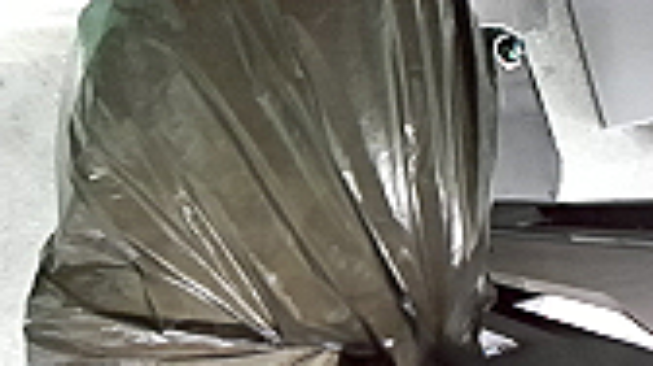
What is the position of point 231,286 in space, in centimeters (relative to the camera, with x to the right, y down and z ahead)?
(-4.0, 4.3, 14.8)

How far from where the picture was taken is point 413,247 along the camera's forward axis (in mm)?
135

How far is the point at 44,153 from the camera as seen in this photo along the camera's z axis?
2.061 ft

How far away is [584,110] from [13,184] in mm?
1448

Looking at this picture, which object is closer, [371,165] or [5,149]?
[371,165]

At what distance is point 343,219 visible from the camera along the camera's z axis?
136 millimetres

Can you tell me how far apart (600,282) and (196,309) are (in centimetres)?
21.8

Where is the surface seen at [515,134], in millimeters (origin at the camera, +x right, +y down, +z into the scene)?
(307, -80, 574)

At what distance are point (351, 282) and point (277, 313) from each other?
1.33 inches

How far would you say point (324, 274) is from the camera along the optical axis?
13.7 cm

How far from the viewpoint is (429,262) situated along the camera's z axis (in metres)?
0.135

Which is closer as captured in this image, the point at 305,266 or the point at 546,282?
the point at 305,266

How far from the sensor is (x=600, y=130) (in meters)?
1.113

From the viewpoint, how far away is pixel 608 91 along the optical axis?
108.0cm

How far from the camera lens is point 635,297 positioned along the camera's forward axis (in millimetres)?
186

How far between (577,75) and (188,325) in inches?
52.08

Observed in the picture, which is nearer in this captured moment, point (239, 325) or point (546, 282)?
point (239, 325)

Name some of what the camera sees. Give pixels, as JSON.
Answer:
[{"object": "bag", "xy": [262, 165]}]
